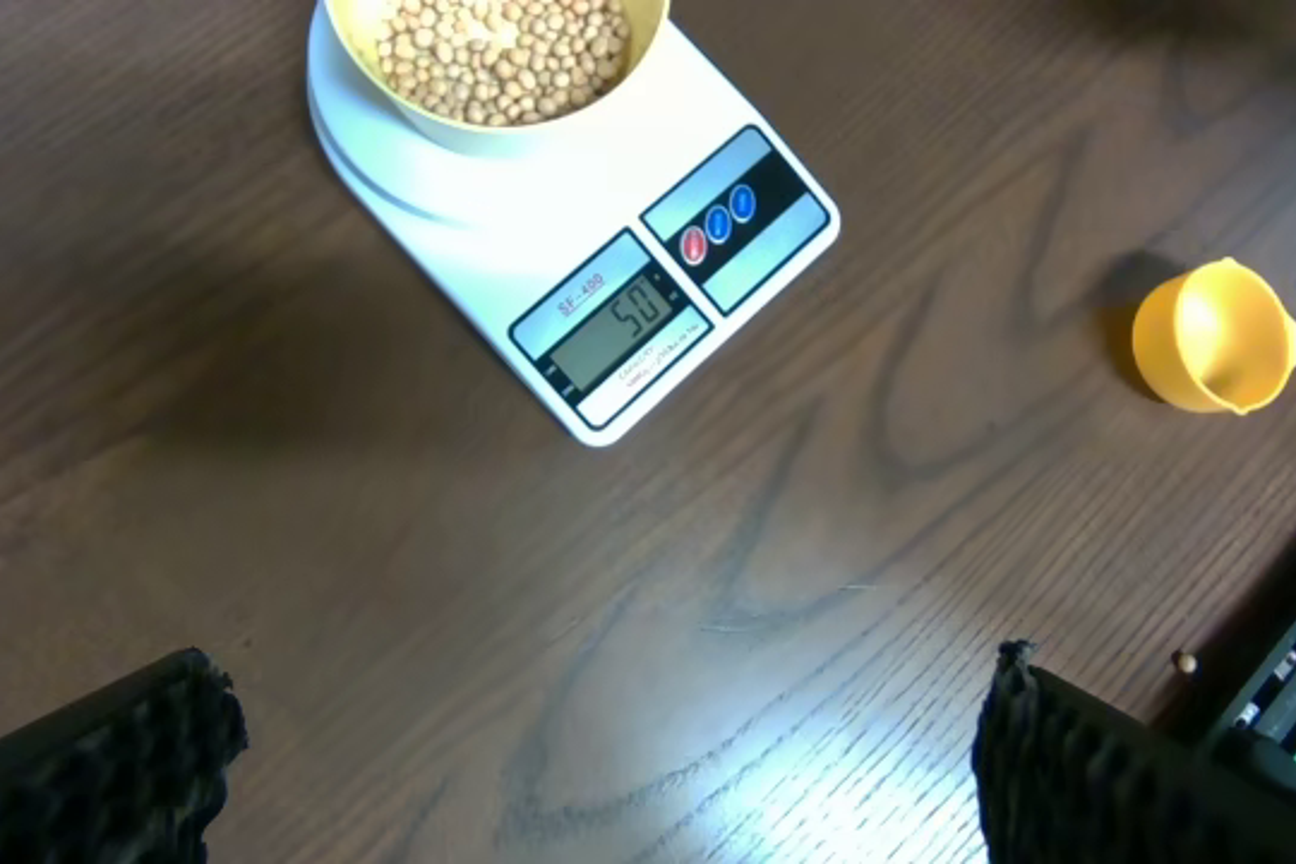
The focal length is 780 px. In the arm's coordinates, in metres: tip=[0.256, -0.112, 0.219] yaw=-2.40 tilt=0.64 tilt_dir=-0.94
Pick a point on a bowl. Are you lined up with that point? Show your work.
Bowl: pixel (469, 135)
Going straight down, the gripper lands at: (565, 615)
Error right in the image ≈ -0.038 m
Error up in the image ≈ 0.164 m
Image right, in the arm's axes = (cos(yaw), sin(yaw)) = (cos(-2.40), sin(-2.40)) = (-0.737, -0.675)
Image up, in the arm's axes = (-sin(yaw), cos(yaw)) = (0.675, -0.737)
Move = error right × image right + error up × image up = -0.038 × (-0.737, -0.675) + 0.164 × (0.675, -0.737) = (0.139, -0.095) m
New position = tip + move = (0.256, -0.112) + (0.139, -0.095) = (0.395, -0.207) m
Length of the move = √(0.139² + (-0.095)²) = 0.168 m
Lined up (within 0.02 m)? 0.168 ≥ 0.02, so no
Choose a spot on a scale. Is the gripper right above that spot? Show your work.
Scale: pixel (656, 267)
Going straight down, the gripper lands at: (565, 615)
Error right in the image ≈ 0.034 m
Error up in the image ≈ 0.142 m
Image right, in the arm's axes = (cos(yaw), sin(yaw)) = (cos(-2.40), sin(-2.40)) = (-0.737, -0.675)
Image up, in the arm's axes = (-sin(yaw), cos(yaw)) = (0.675, -0.737)
Move = error right × image right + error up × image up = 0.034 × (-0.737, -0.675) + 0.142 × (0.675, -0.737) = (0.071, -0.128) m
New position = tip + move = (0.256, -0.112) + (0.071, -0.128) = (0.327, -0.240) m
Length of the move = √(0.071² + (-0.128)²) = 0.146 m
Lined up (within 0.02 m)? 0.146 ≥ 0.02, so no
